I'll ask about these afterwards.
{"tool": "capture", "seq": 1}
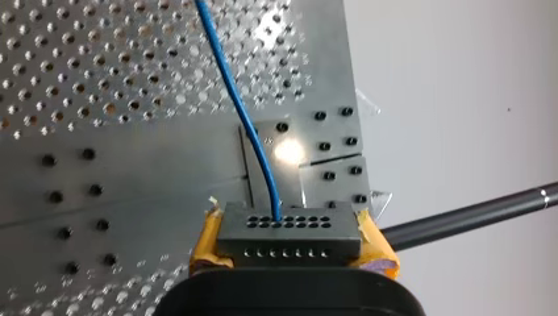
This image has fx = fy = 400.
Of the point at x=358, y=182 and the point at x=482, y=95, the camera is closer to the point at x=358, y=182.
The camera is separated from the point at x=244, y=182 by 37.2 centimeters.
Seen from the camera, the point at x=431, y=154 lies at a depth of 47.1 centimeters.
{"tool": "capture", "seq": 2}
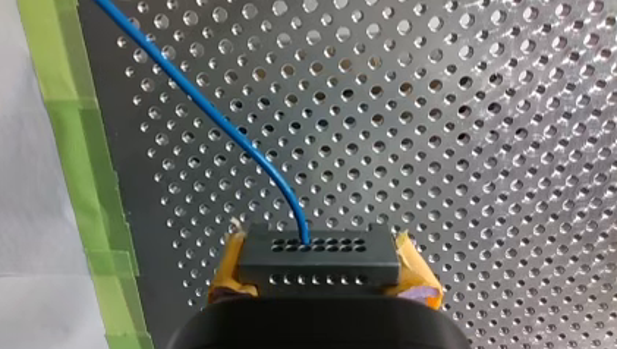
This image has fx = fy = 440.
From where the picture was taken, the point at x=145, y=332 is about 40.6 centimeters away.
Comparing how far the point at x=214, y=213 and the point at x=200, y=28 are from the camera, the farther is the point at x=214, y=213.
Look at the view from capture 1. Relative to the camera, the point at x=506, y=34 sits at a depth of 48.2 centimeters.
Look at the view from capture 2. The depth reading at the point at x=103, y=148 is 33.7 centimeters.
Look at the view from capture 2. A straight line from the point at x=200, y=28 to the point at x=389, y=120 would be 14.5 centimeters long.
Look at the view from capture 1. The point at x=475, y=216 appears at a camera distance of 48.5 centimeters.
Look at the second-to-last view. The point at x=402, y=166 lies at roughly 46.4 centimeters from the camera.
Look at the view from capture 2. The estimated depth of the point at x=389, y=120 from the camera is 31.8 centimeters.
